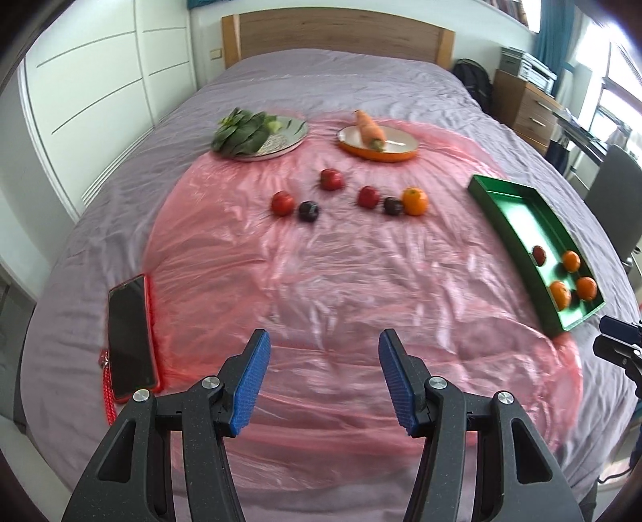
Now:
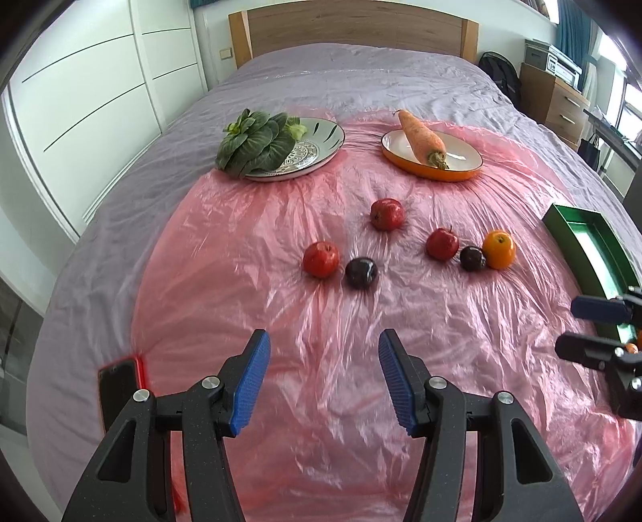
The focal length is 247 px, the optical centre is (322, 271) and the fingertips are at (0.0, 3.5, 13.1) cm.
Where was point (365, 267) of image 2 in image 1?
[309, 206]
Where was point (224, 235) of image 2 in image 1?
[219, 190]
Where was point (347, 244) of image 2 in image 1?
[301, 196]
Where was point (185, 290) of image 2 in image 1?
[189, 223]
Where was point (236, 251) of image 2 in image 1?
[226, 198]
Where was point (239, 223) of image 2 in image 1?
[229, 184]
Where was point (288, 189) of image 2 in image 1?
[263, 165]
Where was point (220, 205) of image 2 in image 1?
[215, 173]
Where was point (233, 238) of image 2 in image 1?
[225, 191]
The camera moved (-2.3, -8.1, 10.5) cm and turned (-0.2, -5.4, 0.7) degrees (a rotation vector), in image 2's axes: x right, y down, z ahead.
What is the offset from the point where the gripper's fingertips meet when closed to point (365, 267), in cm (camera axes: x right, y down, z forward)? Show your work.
Same point in image 1: (309, 206)
Lens distortion: small
Corrected for the turn = (309, 206) rotated by (0.2, 5.4, -0.7) degrees = (331, 205)
Parallax in y = 205 - 267 = -62 px
Pixels from centre = 205 - 271 = -66 px
Depth = (focal length · move down - pixels from centre · move ahead) / parallax = (247 · (-8.1) - (-66) · 10.5) / (-62) = (-2000.7 - (-693)) / (-62) = -1307.7 / (-62) = 21.1 cm
Right of the camera = (x - centre x) · depth / focal length = (365 - 322) · 21.1 / 247 = 3.7 cm
Down from the camera = (y - centre y) · depth / focal length = (267 - 271) · 21.1 / 247 = -0.3 cm
Offset = (right, down, depth) - fingertips = (3.7, -0.3, 21.1) - (0.0, 3.5, 13.1) = (3.7, -3.8, 8.0) cm
Between the fingers? no
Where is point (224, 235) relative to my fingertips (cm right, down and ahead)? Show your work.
Same point in image 1: (219, 190)
Lens distortion: too large to triangulate
Depth ≈ 23.5 cm
Right of the camera ≈ -9.9 cm
Down from the camera ≈ -3.6 cm
Offset = (right, down, depth) - fingertips = (-9.9, -3.6, 23.5) - (0.0, 3.5, 13.1) = (-9.9, -7.1, 10.4) cm
Between the fingers? no
